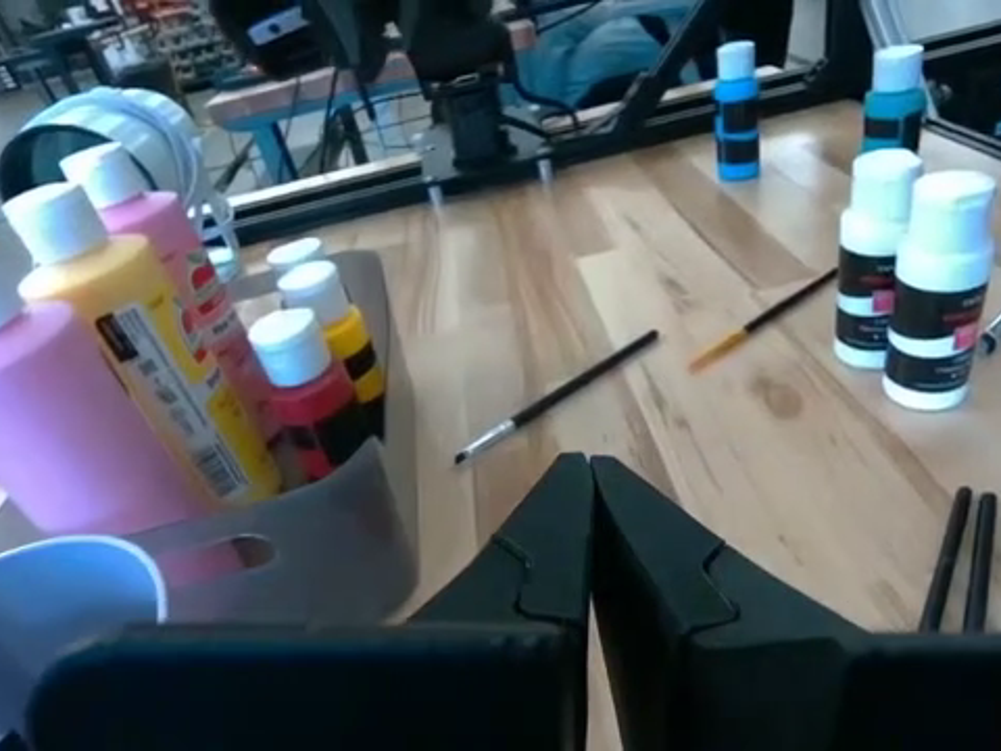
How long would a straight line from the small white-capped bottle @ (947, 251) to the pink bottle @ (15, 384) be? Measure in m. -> ~0.325 m
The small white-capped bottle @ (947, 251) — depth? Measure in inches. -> ~10.1 in
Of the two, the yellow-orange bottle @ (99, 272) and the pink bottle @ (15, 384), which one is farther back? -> the yellow-orange bottle
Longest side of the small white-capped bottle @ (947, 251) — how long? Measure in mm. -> ~101 mm
